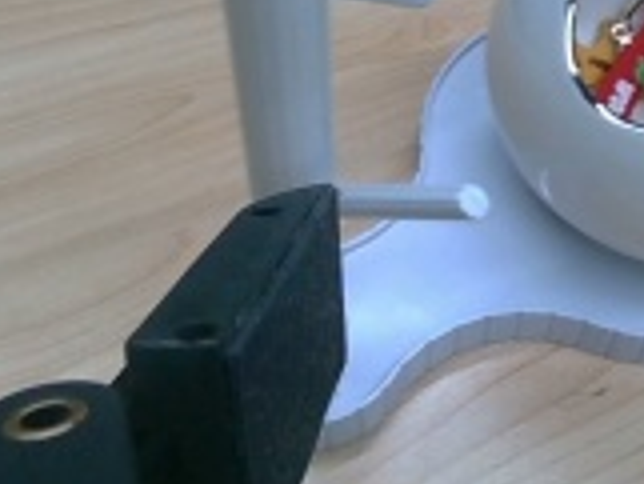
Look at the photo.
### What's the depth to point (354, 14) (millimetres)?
374 mm.

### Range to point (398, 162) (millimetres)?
324 mm.

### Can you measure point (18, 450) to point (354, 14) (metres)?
0.326 m.

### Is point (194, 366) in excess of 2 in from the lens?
Yes.

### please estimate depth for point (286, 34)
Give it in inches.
6.6 in.

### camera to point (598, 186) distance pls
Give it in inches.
9.1 in.

